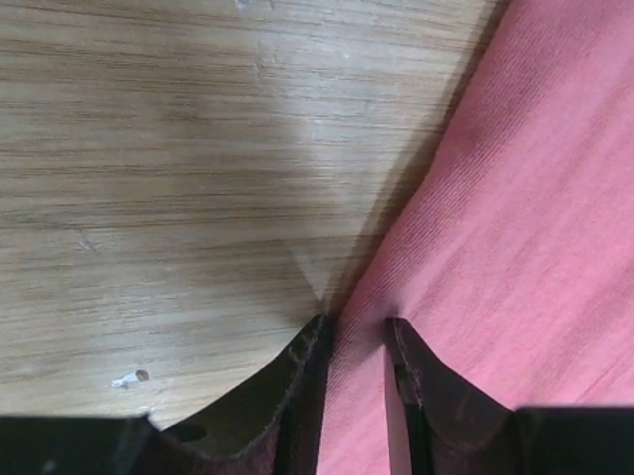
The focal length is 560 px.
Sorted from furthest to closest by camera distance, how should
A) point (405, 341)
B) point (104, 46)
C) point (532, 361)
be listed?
point (532, 361) > point (405, 341) > point (104, 46)

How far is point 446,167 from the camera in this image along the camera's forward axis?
12.5 centimetres

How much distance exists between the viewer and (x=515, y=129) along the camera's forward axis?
0.122m

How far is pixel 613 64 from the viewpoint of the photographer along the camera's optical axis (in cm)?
11.9

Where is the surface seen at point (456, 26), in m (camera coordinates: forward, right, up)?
(0.110, 0.028, 0.042)

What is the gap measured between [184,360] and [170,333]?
0.034ft

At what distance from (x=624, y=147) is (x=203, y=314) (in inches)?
4.43

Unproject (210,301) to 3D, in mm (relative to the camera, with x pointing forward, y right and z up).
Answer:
(133, -25, -15)

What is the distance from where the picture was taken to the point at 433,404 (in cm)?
8.4

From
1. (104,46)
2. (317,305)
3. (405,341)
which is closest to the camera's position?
(104,46)

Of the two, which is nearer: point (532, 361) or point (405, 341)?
point (405, 341)

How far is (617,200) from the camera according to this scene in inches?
5.80

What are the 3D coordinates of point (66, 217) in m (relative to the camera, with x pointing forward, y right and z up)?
(0.109, -0.047, 0.004)

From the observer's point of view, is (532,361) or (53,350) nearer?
(53,350)

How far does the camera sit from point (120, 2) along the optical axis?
0.090 meters

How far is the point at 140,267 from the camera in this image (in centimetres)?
12.1

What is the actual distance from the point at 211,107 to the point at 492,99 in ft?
0.191

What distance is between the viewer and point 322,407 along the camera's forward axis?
149 millimetres

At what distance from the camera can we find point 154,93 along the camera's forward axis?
0.100 meters

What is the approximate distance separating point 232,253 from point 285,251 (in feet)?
0.040

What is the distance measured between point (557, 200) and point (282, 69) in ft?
0.262

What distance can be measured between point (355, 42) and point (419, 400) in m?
0.066

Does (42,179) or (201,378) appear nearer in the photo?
(42,179)
